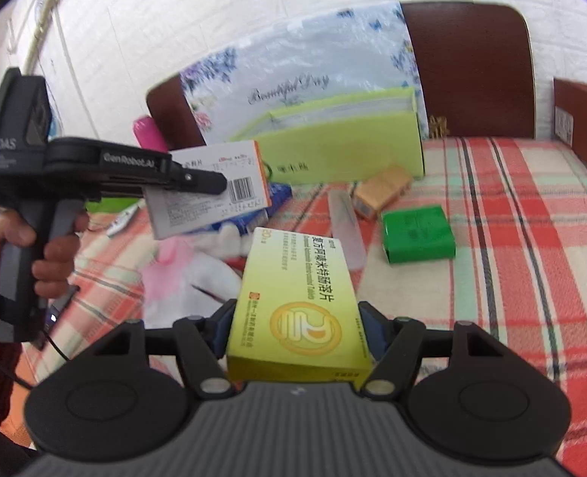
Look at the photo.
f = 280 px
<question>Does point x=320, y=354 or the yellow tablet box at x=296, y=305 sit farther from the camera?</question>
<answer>The yellow tablet box at x=296, y=305</answer>
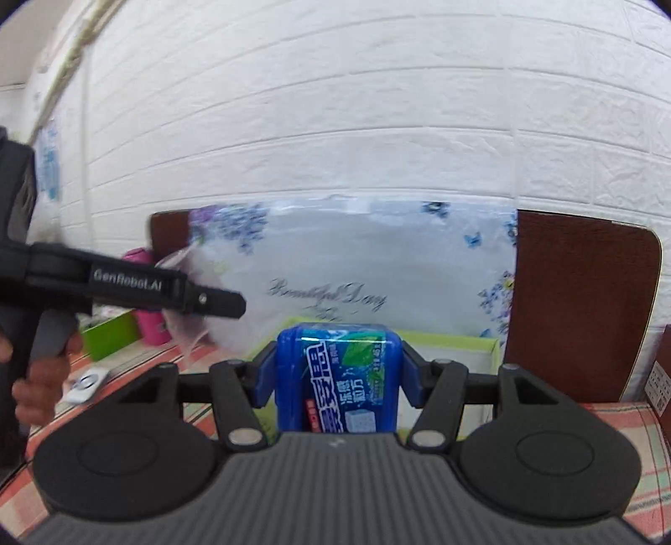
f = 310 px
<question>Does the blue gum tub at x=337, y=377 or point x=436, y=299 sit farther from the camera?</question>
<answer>Point x=436, y=299</answer>
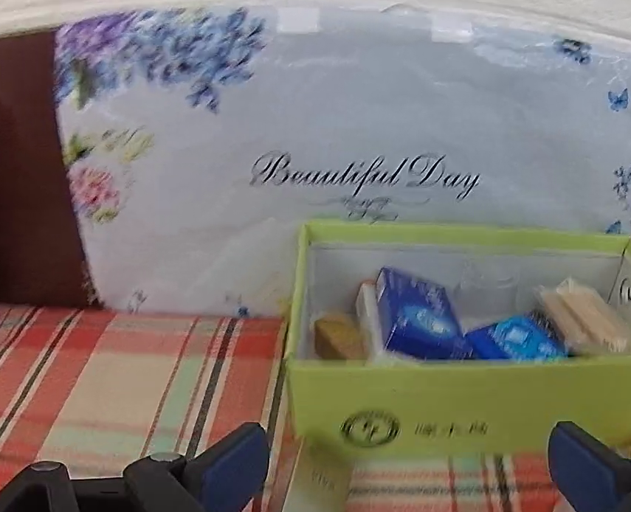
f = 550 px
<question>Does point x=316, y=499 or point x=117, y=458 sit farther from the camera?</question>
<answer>Point x=117, y=458</answer>
